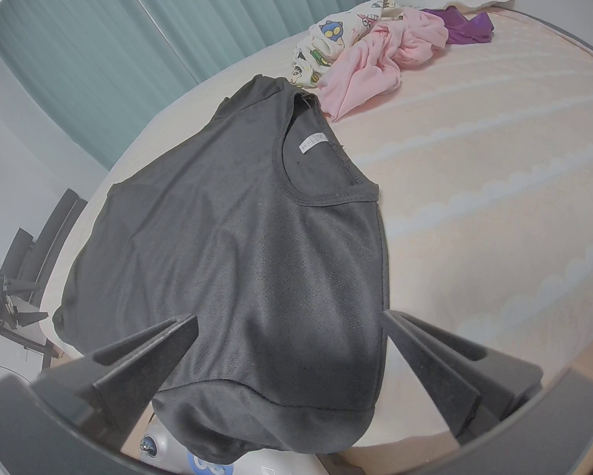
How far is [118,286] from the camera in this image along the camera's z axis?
0.677ft

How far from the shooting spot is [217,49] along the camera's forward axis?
3.336ft

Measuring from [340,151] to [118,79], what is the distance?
2123mm

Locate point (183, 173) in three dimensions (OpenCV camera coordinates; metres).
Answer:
(-0.183, -0.100, 0.285)

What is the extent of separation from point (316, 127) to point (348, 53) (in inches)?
4.63

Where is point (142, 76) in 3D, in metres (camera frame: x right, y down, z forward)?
(-1.247, -1.279, 1.045)

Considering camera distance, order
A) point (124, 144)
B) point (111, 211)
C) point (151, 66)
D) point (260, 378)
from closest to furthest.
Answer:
point (260, 378)
point (111, 211)
point (151, 66)
point (124, 144)

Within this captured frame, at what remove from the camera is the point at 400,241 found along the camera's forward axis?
12.3 cm

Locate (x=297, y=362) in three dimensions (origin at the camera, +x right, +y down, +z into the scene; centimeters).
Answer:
(0.1, 7.1, 10.7)

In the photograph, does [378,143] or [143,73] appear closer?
[378,143]

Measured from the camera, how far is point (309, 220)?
0.15m

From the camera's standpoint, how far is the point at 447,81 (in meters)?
0.18

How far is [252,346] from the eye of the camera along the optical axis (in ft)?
0.39

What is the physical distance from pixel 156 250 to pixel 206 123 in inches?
12.89

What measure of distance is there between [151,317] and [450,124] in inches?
13.52

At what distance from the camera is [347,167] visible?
168 millimetres

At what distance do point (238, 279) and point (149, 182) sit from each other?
34.3 cm

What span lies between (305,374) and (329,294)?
0.05m

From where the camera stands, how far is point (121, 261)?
9.14 inches

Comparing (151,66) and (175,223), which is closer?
(175,223)

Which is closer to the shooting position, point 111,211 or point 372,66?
point 372,66

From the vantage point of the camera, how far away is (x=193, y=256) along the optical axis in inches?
7.14

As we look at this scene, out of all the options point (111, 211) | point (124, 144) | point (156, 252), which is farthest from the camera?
point (124, 144)
